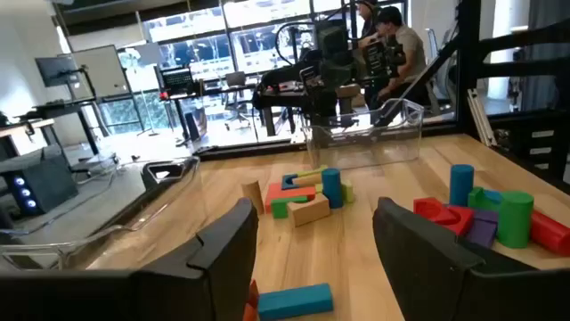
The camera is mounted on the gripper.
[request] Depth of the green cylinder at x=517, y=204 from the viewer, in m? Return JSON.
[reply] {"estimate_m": 0.30}
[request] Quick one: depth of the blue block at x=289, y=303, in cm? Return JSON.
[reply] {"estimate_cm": 28}
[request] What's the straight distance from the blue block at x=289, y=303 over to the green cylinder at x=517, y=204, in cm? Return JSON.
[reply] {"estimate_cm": 26}
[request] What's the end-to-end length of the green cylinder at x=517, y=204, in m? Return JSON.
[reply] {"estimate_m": 0.06}
